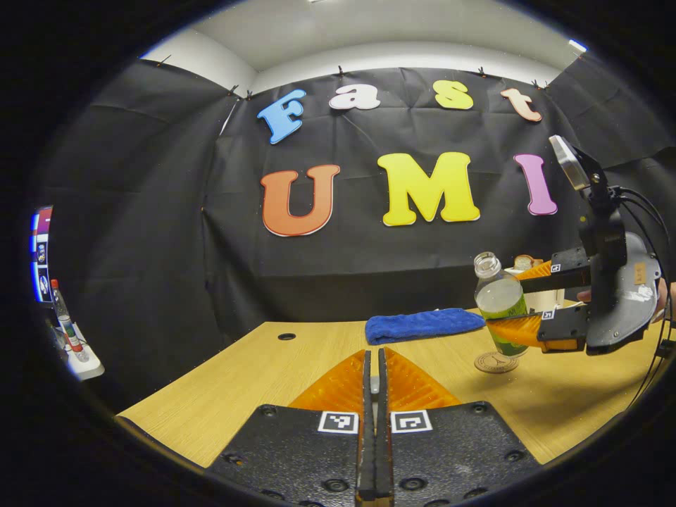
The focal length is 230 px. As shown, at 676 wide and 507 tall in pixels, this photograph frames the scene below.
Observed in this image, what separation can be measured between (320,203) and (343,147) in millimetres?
265

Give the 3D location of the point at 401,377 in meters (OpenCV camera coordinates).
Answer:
(0.031, 0.075, 0.100)

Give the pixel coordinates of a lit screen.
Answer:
(36, 250)

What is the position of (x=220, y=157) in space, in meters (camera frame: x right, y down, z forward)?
(-0.529, -0.465, 0.798)

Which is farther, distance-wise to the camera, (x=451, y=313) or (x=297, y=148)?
(x=297, y=148)

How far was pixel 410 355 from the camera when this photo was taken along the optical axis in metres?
0.403

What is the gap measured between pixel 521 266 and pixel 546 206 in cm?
33.4

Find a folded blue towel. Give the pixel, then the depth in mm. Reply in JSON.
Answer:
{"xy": [422, 325], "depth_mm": 509}

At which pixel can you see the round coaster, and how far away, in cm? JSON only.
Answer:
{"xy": [496, 362], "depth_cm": 27.9}

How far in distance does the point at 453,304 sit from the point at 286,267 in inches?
22.56

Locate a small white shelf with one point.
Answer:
(79, 367)

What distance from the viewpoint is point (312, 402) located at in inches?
3.24

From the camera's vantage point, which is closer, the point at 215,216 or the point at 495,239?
the point at 495,239

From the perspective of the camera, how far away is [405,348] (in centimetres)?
44.2

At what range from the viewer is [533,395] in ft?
0.510

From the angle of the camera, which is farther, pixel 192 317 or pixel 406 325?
pixel 192 317

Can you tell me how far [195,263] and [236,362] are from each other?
490 mm

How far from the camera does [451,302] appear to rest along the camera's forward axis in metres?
0.648

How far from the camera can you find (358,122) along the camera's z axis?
2.449ft

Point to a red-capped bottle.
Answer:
(62, 317)

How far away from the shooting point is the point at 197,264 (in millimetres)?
723

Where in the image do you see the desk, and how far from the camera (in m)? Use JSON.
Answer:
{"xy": [258, 373], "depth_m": 0.362}

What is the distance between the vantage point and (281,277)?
0.747m
